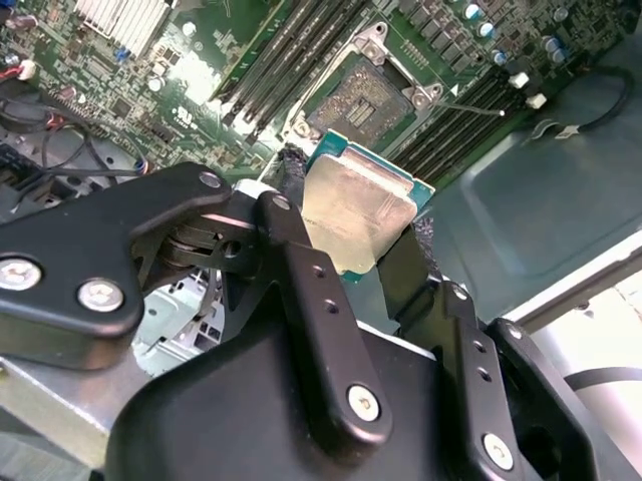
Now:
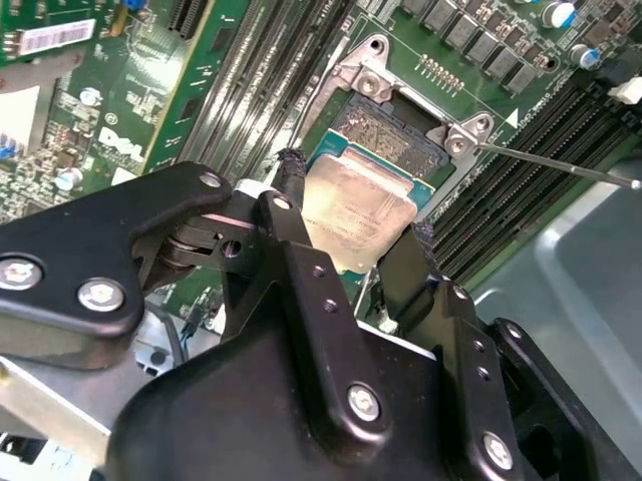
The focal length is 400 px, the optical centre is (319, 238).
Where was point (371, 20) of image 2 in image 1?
[379, 12]
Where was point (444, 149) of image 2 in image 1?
[411, 102]
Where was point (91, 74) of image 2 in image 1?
[193, 13]
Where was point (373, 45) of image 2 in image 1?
[378, 28]
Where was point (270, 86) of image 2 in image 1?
[310, 42]
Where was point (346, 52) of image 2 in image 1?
[361, 29]
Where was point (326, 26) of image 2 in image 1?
[352, 11]
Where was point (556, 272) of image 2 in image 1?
[470, 193]
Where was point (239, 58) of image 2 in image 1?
[294, 21]
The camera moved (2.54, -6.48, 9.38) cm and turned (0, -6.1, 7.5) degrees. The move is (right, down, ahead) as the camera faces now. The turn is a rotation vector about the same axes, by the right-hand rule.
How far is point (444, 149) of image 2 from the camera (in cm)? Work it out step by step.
In image 1: (411, 102)
Lens distortion: small
Without the rotation = (411, 102) rotated by (0, 6.1, -7.5) degrees = (438, 84)
Disparity in y = 84 - 149 = -65 px
Pixels from centre = 84 - 238 = -154 px
Depth = (focal length * move down - pixels from centre * move ahead) / disparity = (400 * (-6.48) - (-154) * 9.38) / (-65) = (-2592 - (-1444.52)) / (-65) = -1147.48 / (-65) = 17.7 cm
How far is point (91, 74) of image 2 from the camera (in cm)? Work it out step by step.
In image 1: (193, 13)
Lens distortion: small
Without the rotation = (193, 13) rotated by (0, 6.1, -7.5) degrees = (211, 35)
Disparity in x = 211 - 91 = 120 px
Pixels from centre = 211 - 319 = -108 px
Depth = (focal length * move right - pixels from centre * move ahead) / disparity = (400 * 2.54 - (-108) * 9.38) / 120 = (1016 - (-1013.04)) / 120 = 2029.04 / 120 = 16.9 cm
